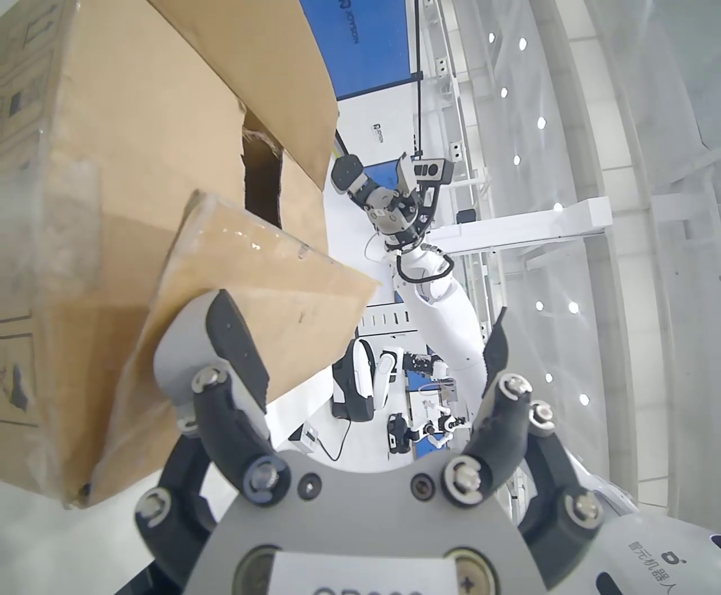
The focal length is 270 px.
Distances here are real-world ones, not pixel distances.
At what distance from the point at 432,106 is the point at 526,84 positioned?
2099mm

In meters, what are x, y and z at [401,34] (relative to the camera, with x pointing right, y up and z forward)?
(0.271, 2.135, 2.065)

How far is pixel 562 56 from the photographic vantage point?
15.514 feet

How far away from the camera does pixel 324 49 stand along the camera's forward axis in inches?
84.11

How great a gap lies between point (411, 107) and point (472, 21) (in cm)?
534.7

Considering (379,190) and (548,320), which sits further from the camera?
(548,320)

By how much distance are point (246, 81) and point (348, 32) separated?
2655mm

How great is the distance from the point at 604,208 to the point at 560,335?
9.623ft

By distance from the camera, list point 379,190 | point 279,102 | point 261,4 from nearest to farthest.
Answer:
point 261,4 → point 279,102 → point 379,190

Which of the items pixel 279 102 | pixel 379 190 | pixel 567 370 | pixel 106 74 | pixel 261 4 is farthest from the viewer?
pixel 567 370

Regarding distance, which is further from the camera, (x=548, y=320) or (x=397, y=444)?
(x=548, y=320)

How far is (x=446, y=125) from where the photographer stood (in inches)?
225.64

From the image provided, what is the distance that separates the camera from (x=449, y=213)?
6.608 meters

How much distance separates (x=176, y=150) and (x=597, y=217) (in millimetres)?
6805

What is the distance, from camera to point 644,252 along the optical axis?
4.612 m

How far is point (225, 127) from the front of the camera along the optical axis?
0.591ft

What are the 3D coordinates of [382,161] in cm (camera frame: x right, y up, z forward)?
(21.7, 196.7, 384.8)

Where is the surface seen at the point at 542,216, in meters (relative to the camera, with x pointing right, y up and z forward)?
(3.878, 1.793, 5.837)

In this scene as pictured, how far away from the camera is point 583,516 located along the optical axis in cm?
5.9

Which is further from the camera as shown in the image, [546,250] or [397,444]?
[546,250]

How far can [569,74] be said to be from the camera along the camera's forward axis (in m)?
4.771

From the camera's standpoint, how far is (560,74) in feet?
16.019

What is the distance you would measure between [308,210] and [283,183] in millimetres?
62
